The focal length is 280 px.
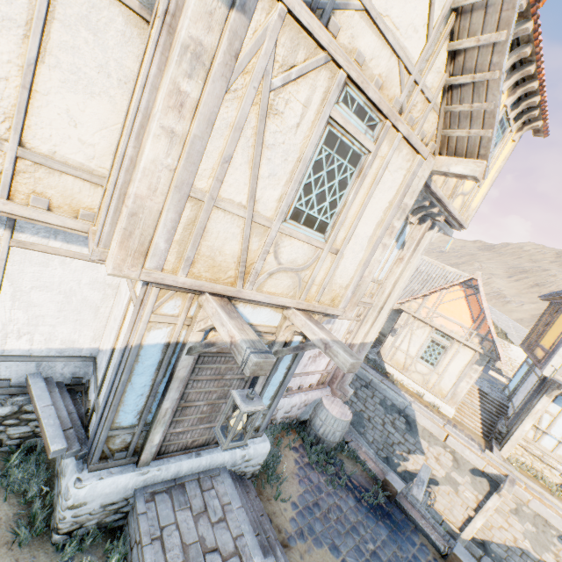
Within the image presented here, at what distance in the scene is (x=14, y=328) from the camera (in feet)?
13.2

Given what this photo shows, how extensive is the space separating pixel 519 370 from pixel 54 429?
824 inches

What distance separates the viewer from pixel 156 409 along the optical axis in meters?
4.00

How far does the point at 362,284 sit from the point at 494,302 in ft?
301

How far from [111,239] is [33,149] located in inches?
50.5

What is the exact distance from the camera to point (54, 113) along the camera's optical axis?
290 cm

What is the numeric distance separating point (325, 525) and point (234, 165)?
685 centimetres

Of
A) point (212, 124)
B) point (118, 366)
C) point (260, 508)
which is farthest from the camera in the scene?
point (260, 508)

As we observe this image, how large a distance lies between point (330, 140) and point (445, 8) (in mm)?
2439

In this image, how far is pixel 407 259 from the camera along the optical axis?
7.77 meters

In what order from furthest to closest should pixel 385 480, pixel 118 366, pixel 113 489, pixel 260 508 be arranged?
pixel 385 480, pixel 260 508, pixel 113 489, pixel 118 366

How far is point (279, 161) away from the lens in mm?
3182

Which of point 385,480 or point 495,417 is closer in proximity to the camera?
point 385,480

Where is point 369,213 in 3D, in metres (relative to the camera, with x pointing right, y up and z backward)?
(1.36, 1.04, -4.34)

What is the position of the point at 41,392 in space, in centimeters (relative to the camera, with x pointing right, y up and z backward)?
(-349, -163, -410)

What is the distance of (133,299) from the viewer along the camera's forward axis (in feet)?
11.9

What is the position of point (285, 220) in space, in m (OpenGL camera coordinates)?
(0.06, 0.77, -3.58)

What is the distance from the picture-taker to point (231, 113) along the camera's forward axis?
8.88 ft

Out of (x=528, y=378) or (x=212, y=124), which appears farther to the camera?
(x=528, y=378)

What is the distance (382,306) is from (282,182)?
5.97 metres

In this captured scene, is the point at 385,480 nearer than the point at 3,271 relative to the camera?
No

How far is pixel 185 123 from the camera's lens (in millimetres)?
2543

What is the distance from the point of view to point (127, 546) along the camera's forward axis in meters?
3.93
